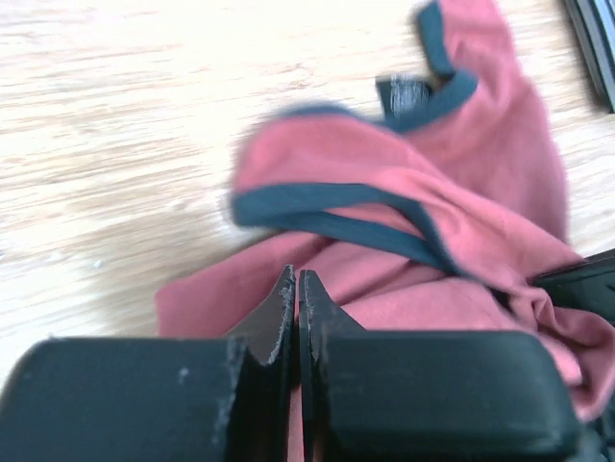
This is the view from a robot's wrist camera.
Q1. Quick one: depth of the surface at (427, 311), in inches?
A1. Approx. 7.1in

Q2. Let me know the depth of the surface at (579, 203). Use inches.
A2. Approx. 12.3in

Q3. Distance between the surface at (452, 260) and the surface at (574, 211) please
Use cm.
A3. Approx. 18.1cm

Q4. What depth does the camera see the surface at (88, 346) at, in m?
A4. Approx. 0.034m

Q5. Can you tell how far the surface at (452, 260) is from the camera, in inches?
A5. Approx. 8.0in

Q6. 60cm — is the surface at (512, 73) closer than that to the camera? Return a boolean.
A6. True

